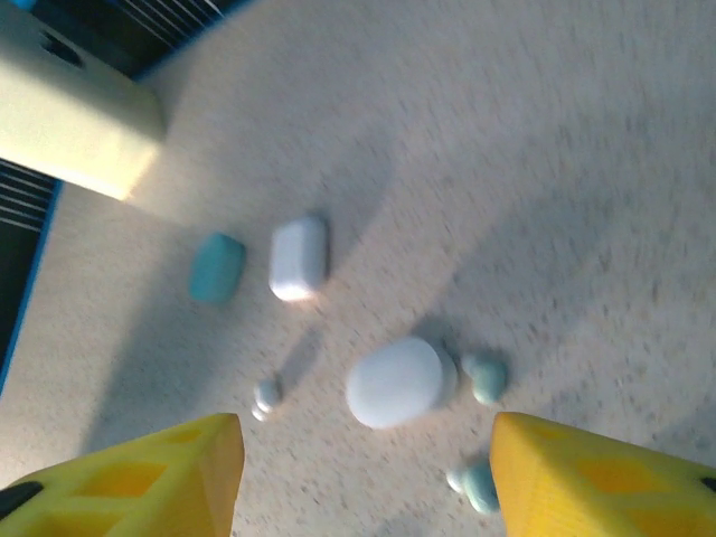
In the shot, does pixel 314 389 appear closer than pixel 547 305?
No

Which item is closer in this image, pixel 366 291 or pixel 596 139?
pixel 596 139

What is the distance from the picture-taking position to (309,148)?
0.356 m

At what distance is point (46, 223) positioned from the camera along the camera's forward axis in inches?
29.76

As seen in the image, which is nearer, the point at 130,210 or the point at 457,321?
the point at 457,321

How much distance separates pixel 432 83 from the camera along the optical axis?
295 mm

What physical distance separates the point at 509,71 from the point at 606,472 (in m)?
0.249

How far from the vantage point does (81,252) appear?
23.56 inches

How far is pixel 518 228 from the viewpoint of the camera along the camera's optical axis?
0.232 metres

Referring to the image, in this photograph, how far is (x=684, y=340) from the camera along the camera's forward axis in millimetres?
177

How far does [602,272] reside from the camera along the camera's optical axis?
0.661 ft

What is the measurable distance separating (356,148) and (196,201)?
0.203 metres

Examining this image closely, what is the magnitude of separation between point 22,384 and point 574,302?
70.5cm

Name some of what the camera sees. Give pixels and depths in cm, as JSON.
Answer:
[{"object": "white pebble-shaped case", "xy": [394, 384], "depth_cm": 22.1}]

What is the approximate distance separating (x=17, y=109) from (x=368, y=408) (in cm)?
46.3

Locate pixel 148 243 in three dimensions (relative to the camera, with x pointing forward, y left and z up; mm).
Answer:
(483, 234, 33)

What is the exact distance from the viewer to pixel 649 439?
17.5cm

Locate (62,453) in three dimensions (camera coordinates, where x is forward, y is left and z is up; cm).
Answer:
(47.4, 32.6, -19.8)
